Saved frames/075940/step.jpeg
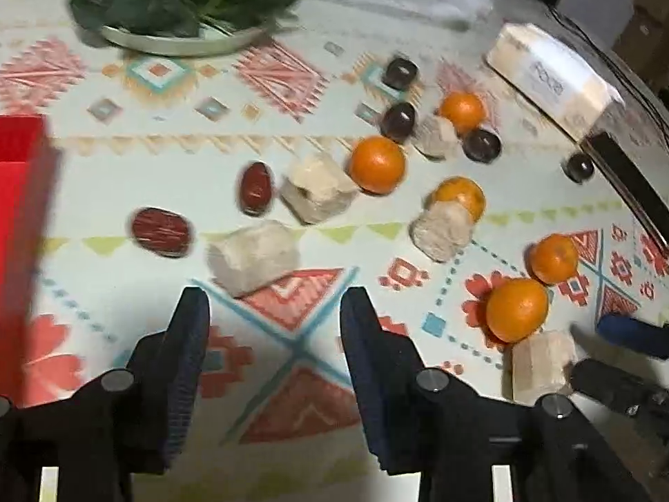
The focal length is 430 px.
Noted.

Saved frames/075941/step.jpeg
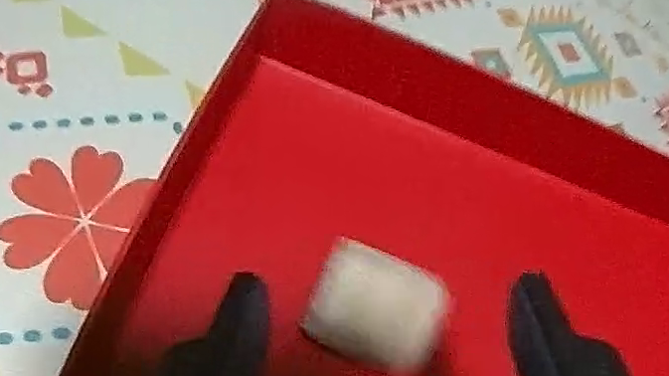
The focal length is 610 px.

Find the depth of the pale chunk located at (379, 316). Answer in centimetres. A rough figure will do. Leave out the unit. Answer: 15
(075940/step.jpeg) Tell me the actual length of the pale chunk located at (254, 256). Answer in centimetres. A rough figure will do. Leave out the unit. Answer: 4
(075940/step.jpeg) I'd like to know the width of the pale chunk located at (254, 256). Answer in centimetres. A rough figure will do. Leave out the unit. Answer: 3
